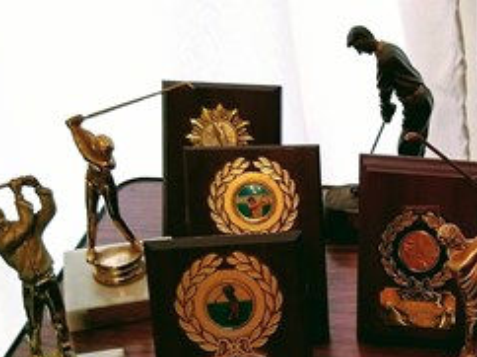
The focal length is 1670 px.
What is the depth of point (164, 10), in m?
1.630
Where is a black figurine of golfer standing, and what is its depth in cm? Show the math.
Location: (399, 87)
Opposite edges: (363, 26), (424, 152)
Span in the image = √((424 - 363)² + (152 - 26)²) = 140 px
Physical span ≈ 11.4 cm
Depth = focal length · physical span / span in the image = 1670 · 11.4 / 140 = 136.0 cm
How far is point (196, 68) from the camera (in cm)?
166.2
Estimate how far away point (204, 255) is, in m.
1.167
